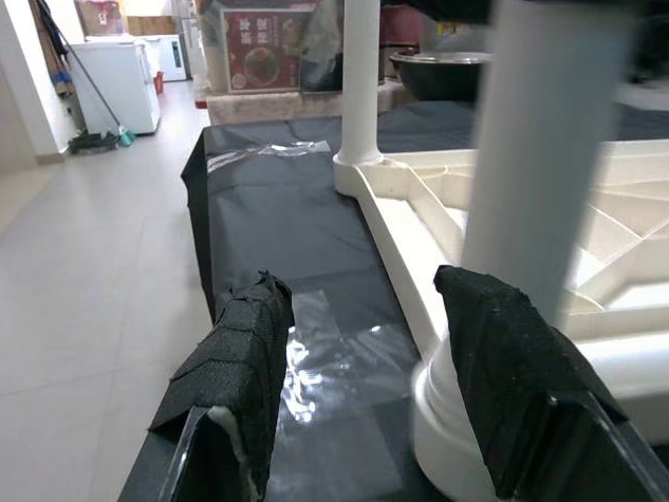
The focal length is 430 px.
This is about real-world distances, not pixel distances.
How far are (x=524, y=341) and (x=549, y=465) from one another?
0.061 ft

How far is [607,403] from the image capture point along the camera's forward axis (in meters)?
0.06

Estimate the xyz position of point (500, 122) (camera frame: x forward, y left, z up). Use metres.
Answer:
(0.122, -0.047, 0.037)

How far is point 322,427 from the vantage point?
0.20 m

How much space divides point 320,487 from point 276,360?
112 mm

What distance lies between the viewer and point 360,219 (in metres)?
0.39

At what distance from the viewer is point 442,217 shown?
0.36 meters

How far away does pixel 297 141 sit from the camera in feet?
2.14

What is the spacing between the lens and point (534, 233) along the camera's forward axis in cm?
12.5

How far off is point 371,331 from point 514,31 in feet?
0.59

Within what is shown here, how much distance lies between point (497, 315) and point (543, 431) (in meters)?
0.02

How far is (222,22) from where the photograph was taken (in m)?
1.03

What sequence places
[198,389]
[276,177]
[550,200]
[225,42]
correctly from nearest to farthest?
[198,389], [550,200], [276,177], [225,42]

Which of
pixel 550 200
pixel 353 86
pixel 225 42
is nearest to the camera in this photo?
pixel 550 200

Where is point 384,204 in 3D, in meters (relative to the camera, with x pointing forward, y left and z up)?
(0.420, -0.049, 0.045)

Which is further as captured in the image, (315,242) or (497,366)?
(315,242)

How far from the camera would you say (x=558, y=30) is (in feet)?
0.34

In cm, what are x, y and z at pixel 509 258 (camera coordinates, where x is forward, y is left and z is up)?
(13.0, -5.3, -0.2)

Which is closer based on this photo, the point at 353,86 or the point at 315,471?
the point at 315,471

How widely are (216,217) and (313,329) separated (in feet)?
0.67

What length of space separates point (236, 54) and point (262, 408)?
1.14m

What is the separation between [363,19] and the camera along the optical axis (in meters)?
0.40

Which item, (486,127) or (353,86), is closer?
(486,127)
